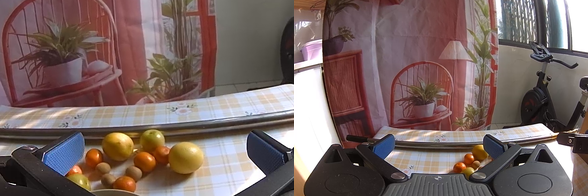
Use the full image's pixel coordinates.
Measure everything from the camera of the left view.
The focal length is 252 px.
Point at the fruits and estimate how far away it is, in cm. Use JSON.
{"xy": [140, 157], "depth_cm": 42.3}
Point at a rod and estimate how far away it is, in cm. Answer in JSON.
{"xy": [177, 128], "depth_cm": 50.2}
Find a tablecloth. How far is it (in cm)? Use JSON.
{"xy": [231, 160], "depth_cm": 43.2}
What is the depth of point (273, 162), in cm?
9.9
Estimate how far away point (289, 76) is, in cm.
132.8
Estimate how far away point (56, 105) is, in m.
0.838
